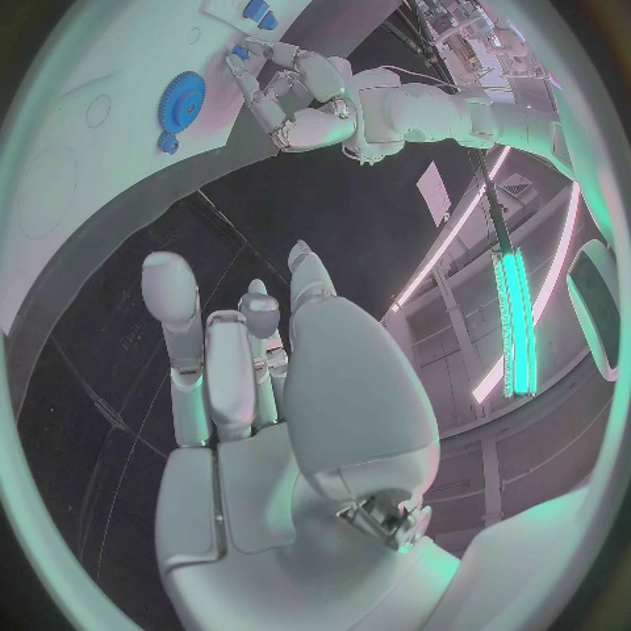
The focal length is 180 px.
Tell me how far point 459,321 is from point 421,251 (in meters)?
1.458

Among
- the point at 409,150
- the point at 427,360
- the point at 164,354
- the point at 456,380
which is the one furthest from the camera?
the point at 427,360

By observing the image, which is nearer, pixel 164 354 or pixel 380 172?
pixel 164 354

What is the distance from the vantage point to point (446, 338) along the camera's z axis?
7.494 ft

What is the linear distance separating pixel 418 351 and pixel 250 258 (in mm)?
2833

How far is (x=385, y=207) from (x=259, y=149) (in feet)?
2.581

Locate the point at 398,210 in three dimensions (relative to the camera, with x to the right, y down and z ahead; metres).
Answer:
(0.549, -0.510, 0.938)

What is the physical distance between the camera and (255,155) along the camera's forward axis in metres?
0.438

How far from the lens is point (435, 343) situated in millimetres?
2406

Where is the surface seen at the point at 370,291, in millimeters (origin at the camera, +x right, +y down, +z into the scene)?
(404, -126, 1137)

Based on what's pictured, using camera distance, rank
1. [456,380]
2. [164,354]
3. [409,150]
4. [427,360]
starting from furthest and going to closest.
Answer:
[427,360] → [456,380] → [409,150] → [164,354]

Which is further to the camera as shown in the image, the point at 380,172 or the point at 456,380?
the point at 456,380

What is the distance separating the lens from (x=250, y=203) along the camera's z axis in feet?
2.683

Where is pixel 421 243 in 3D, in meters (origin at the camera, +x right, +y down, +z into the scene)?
(0.767, -0.389, 1.039)

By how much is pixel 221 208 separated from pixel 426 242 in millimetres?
1295

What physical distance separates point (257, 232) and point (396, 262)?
2.891 ft

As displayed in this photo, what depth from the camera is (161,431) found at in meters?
0.447

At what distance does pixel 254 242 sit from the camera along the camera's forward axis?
0.900m

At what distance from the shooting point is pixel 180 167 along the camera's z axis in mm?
192

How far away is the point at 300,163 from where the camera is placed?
0.773 metres

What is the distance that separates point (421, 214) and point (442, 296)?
198.8cm

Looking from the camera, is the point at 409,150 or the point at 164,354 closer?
the point at 164,354

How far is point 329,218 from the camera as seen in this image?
36.00 inches
